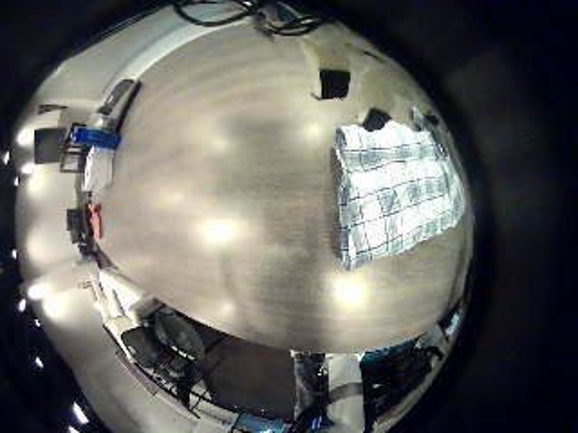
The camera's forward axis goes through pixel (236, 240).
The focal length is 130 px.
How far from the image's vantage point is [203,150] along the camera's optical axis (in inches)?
8.95

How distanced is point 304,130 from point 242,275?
260 mm

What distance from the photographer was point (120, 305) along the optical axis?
141.1 cm

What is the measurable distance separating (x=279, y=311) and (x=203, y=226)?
0.210 m

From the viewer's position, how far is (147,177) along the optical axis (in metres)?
0.307

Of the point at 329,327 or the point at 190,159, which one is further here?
the point at 190,159

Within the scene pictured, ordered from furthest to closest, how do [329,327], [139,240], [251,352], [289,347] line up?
1. [251,352]
2. [139,240]
3. [289,347]
4. [329,327]

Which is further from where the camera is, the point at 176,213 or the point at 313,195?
the point at 176,213

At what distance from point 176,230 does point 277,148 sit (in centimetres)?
25.1

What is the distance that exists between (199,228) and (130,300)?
160.0 cm

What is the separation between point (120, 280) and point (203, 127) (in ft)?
6.526

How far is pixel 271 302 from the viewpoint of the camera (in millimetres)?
220

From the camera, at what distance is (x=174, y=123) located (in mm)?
247

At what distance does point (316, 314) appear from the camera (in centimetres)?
19.1

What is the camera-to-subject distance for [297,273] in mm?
196

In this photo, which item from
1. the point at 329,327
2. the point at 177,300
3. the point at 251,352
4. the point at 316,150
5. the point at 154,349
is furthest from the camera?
the point at 251,352

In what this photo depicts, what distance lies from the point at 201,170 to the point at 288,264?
0.747 feet

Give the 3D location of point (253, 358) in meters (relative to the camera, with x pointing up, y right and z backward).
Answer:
(-1.366, 0.213, -1.232)

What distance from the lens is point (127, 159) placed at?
351mm

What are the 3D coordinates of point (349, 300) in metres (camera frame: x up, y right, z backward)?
(-0.098, 0.185, -0.165)

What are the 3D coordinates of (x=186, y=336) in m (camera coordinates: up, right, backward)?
(-0.802, -0.400, -0.934)

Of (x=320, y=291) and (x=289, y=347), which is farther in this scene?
(x=289, y=347)

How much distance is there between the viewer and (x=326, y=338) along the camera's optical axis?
187 mm
